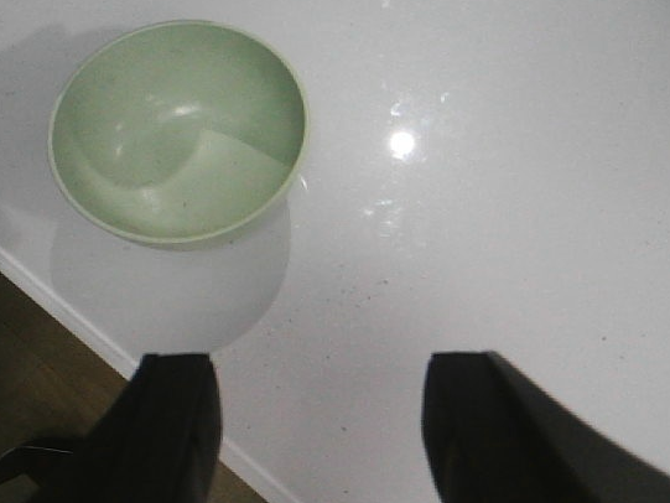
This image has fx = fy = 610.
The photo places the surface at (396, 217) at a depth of 363 mm.
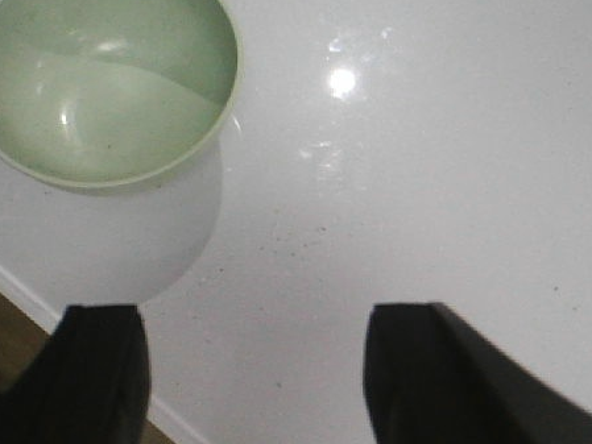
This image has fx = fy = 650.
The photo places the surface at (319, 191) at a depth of 356 mm.
